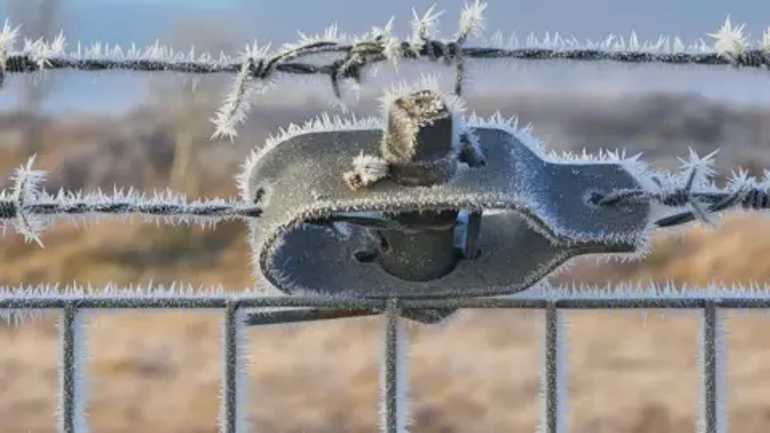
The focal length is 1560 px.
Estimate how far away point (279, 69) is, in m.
0.387
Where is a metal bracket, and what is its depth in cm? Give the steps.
Location: (427, 212)
Endpoints: (247, 199), (648, 212)
Span in pixels = √((648 - 247)² + (212 - 199)²) = 401 px
True span ≈ 10.0 cm
Distance from the camera = focal length · true span / span in pixels = 1560 · 10.0 / 401 = 38.9 cm
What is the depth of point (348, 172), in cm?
37.6
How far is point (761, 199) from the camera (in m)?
0.378
